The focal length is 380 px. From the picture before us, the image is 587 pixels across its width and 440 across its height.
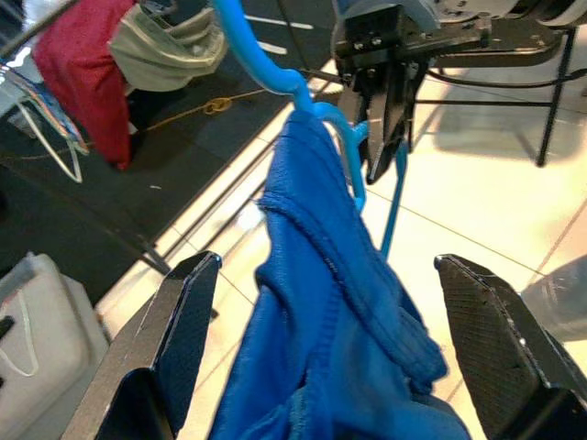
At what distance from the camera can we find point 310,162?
12.5 centimetres

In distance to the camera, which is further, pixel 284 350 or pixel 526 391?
pixel 284 350

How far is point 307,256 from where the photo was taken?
112mm

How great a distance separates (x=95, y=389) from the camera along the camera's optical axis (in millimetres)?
63

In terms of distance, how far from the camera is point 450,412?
160 mm

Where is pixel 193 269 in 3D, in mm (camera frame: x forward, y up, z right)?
(92, -13, -26)

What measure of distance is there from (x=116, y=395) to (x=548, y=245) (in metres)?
1.09

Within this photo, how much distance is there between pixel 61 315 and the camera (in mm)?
979

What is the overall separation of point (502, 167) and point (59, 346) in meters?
1.28

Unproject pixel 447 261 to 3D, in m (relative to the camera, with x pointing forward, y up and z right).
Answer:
(0.106, -0.012, 0.043)

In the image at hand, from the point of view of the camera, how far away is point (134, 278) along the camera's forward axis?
1.31m

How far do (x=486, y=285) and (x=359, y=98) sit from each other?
0.18 m

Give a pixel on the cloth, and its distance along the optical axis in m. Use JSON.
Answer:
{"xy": [321, 348], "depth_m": 0.111}

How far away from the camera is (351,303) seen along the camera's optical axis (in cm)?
13.7

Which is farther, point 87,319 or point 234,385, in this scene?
point 87,319

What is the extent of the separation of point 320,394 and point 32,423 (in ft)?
3.46

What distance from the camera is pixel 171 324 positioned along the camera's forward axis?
0.247 feet

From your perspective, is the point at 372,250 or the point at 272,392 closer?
the point at 272,392
